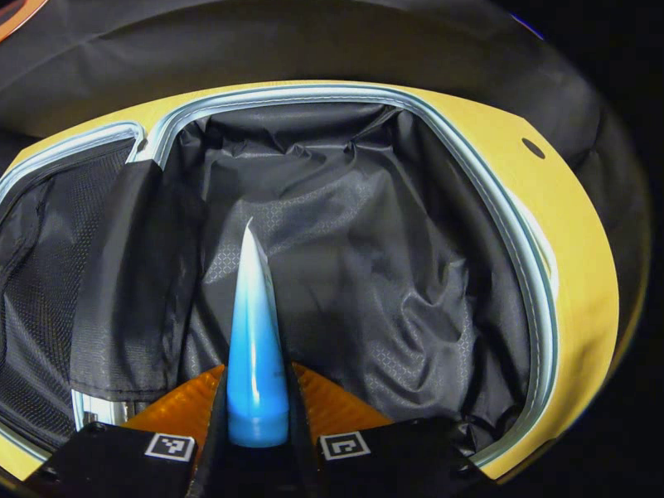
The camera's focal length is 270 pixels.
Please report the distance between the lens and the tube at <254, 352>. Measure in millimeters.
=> 113 millimeters
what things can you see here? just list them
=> blue and white tube, gripper fingers, open zippered case, mesh pocket
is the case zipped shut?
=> no, it's open
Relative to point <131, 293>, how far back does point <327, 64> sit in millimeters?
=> 197 millimeters
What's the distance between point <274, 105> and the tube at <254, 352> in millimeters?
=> 201 millimeters
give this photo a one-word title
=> packing
